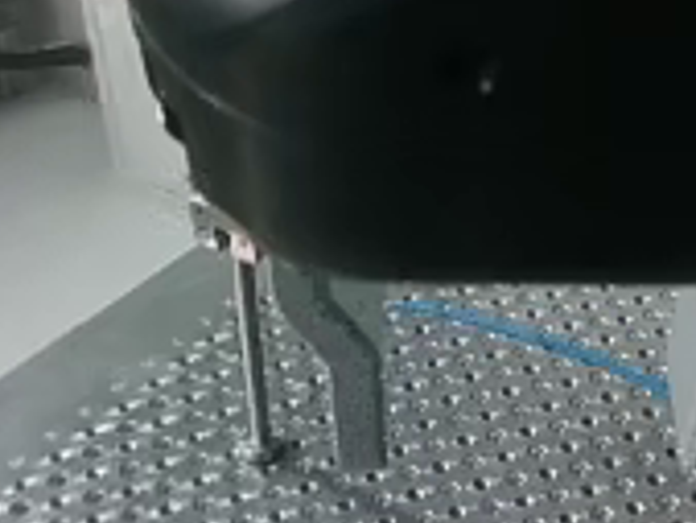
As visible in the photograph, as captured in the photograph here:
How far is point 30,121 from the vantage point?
7.950ft

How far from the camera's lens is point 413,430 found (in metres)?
0.541

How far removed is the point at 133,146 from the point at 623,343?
5.314ft

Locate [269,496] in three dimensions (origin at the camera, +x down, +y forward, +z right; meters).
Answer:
(0.097, 0.513, -0.032)

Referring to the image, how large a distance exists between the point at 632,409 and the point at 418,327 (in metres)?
0.115

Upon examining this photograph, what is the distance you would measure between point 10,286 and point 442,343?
146.8 centimetres

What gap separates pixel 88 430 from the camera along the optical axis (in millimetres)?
551

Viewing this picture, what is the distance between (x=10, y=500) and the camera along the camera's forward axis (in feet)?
1.690

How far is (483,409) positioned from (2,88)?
212.3 centimetres

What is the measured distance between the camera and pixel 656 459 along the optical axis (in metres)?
0.518

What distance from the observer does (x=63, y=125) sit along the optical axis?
239.6 centimetres

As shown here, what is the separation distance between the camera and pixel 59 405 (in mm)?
566

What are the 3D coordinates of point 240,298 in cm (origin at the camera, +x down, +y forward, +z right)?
(1.5, 49.0, -4.1)

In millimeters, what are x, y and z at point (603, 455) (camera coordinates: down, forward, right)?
(82, 521, 108)

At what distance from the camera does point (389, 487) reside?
1.677 feet

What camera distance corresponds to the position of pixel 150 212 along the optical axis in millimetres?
2124

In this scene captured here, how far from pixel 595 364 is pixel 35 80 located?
213.7 centimetres
